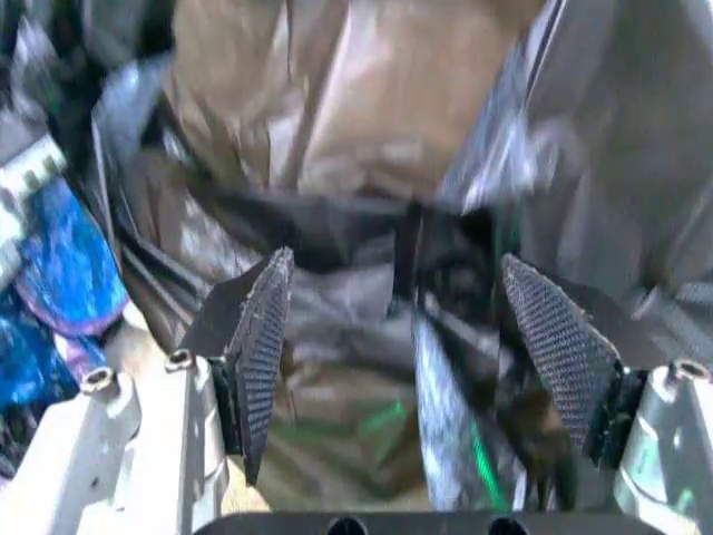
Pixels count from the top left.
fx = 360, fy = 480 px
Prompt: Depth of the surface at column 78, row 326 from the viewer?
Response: 0.530 metres from the camera.

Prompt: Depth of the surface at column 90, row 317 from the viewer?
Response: 0.531 metres from the camera.

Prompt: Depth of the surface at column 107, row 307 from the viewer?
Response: 0.537 metres from the camera.

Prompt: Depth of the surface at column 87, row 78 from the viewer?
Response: 0.196 metres from the camera.

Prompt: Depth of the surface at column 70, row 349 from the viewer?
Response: 0.537 metres from the camera.

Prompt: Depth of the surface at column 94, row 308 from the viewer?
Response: 0.531 metres from the camera.

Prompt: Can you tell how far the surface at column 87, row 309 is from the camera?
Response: Looks like 0.528 metres.

